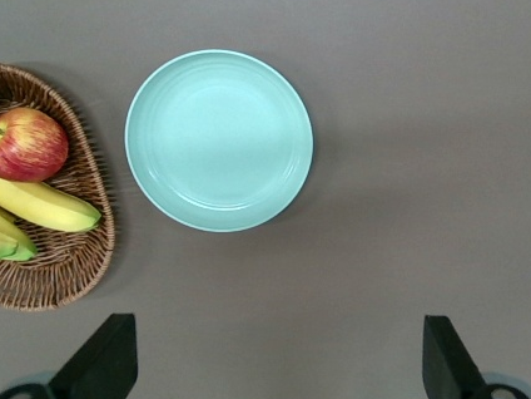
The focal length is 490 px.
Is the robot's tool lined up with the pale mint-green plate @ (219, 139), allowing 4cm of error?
no
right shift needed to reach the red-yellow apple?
no
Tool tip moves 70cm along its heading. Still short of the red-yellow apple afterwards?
no
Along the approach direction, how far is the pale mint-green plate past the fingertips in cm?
37.3cm
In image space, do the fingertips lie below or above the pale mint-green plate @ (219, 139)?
below
